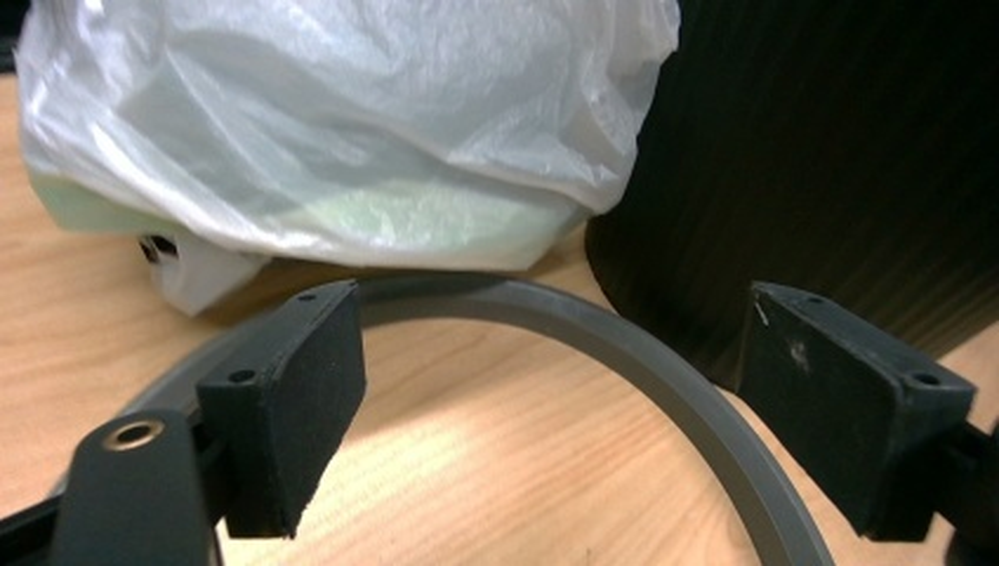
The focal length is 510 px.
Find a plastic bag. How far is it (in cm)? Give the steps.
Position in the image: (387, 133)
Edges: (22, 134), (634, 134)
Span in the image = 634 - 22 = 612 px
True span ≈ 20.7 cm
Depth = focal length × true span / span in the image = 510 × 20.7 / 612 = 17.2 cm
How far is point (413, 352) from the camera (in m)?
0.234
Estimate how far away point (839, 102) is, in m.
0.150
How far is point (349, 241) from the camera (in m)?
0.172
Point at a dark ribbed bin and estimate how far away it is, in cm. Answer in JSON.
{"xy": [814, 185], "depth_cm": 16.7}
